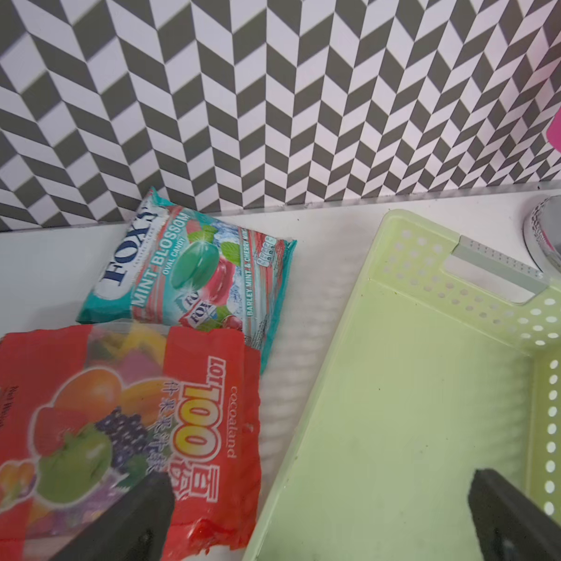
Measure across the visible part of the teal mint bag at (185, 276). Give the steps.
Actual size ≈ 16.3 cm
Opposite edges: (112, 255), (281, 304)
Size in the image = √((281 − 112)² + (304 − 255)²) = 176 px
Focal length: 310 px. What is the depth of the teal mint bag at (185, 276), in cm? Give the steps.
Depth = focal length × actual size / size in the image = 310 × 16.3 / 176 = 28.7 cm
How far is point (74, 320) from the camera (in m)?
0.284
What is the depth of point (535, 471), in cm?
26.7
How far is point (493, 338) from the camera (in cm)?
33.0
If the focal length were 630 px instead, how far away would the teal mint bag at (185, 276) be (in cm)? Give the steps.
Depth = focal length × actual size / size in the image = 630 × 16.3 / 176 = 58.3 cm
